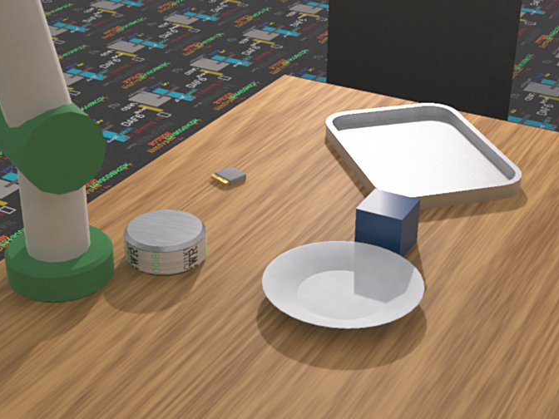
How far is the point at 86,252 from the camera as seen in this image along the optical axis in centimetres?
104.4

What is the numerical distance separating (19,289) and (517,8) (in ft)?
5.83

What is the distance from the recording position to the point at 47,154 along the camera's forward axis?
3.133 ft

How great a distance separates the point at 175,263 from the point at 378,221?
8.38 inches

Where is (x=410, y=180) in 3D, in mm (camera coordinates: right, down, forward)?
(155, -34, 1258)

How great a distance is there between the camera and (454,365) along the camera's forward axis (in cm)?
94.6

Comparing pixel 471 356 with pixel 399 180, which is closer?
pixel 471 356

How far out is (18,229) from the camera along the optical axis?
2.56 m

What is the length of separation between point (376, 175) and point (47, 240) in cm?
42.9

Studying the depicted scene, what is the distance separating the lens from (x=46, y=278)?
1010 mm

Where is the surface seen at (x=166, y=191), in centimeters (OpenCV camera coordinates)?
(-13.2, -2.1, 123.5)

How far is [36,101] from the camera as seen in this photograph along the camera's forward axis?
942mm

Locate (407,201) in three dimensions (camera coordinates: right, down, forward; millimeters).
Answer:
(133, -8, 1109)

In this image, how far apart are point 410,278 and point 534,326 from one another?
0.13m

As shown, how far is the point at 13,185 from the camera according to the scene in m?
2.76

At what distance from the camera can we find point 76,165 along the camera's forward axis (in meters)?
0.98

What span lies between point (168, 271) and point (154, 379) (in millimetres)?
166

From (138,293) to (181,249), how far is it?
0.06 meters

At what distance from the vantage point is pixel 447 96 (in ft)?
8.24

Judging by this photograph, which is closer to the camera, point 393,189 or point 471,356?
point 471,356
